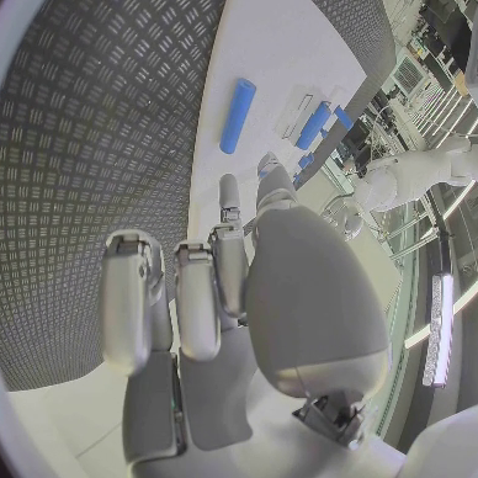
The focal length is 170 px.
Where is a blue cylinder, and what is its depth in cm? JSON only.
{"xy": [244, 91], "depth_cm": 9.9}
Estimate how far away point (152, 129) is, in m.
0.09
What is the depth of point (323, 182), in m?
1.37
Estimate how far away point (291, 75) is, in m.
0.14
